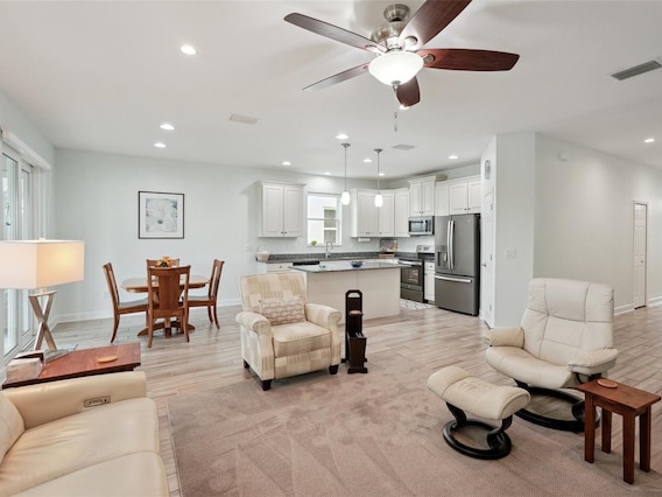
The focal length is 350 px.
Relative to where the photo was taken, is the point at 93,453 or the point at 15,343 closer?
the point at 93,453

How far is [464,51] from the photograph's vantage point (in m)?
2.09

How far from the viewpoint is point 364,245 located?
870 centimetres

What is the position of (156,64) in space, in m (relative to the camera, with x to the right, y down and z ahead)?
(-1.41, -1.49, 2.90)

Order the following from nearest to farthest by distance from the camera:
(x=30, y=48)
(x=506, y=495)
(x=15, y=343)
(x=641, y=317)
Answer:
(x=506, y=495), (x=30, y=48), (x=15, y=343), (x=641, y=317)

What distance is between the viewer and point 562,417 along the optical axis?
2.61m

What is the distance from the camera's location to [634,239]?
20.7 feet

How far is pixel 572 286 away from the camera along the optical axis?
2.86m

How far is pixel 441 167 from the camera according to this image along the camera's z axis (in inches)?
278

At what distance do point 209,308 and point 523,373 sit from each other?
4.40 metres

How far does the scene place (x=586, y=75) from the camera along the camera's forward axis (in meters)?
3.00

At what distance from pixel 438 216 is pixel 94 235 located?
6131 millimetres

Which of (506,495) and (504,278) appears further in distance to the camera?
(504,278)

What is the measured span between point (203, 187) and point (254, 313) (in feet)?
13.7

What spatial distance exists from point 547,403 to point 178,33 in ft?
12.9

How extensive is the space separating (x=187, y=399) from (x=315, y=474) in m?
1.48

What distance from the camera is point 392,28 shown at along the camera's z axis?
7.19 feet

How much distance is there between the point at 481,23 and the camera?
230 cm

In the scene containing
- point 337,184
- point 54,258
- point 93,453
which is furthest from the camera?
point 337,184

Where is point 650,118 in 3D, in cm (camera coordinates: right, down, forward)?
(375, -152, 405)

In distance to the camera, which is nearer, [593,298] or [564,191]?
[593,298]

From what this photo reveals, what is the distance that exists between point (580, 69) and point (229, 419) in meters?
3.99

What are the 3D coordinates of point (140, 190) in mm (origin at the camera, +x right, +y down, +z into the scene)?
(-3354, -1018, 6308)
